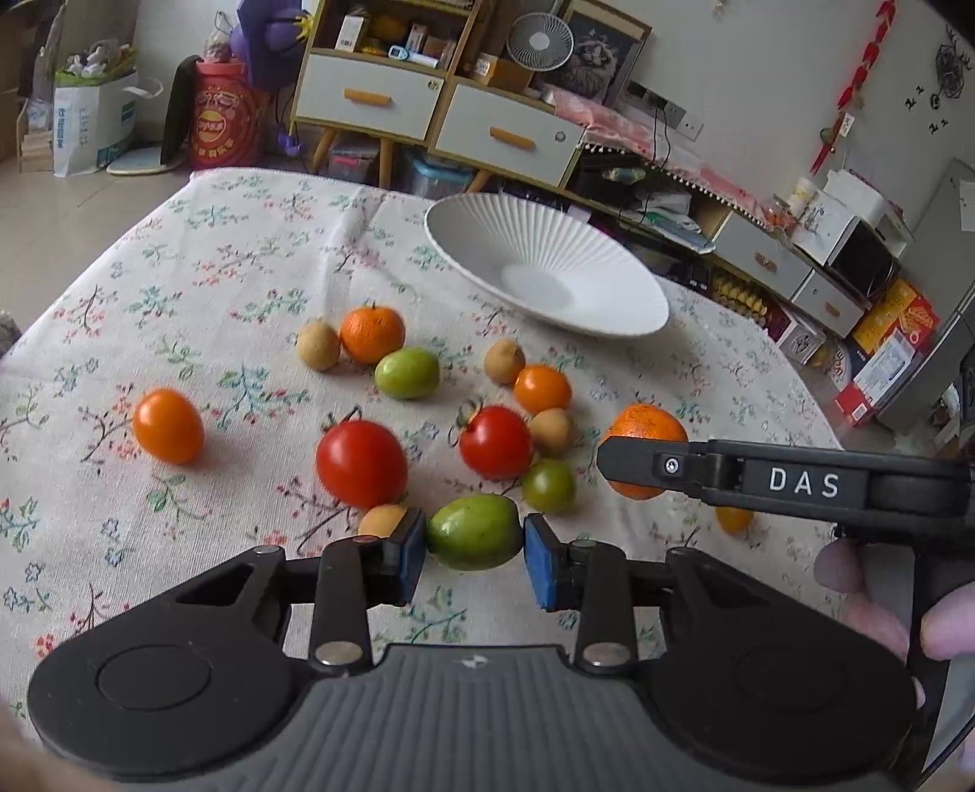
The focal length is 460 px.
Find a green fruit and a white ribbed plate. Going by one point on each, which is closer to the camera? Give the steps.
Green fruit: at (475, 532), depth ≈ 13.0 cm
White ribbed plate: at (549, 265), depth ≈ 40.0 cm
Comparison: 13.0 < 40.0
Closer: green fruit
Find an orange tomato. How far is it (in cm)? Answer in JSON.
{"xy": [167, 424], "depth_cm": 16.3}
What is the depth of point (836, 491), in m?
0.085
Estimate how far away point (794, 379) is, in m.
0.491
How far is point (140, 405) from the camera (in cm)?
16.1
